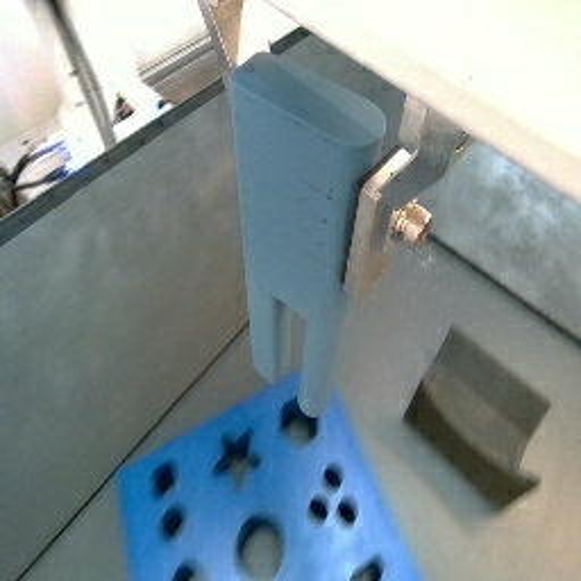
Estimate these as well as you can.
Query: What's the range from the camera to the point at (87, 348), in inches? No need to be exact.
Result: 15 inches
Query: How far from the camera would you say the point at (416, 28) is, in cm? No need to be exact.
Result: 7 centimetres
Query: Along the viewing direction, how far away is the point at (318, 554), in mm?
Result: 313 millimetres
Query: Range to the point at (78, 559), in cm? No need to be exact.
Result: 35 centimetres
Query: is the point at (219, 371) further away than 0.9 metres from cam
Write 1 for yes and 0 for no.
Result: 0
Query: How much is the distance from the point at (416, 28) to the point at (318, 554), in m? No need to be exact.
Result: 0.32 metres
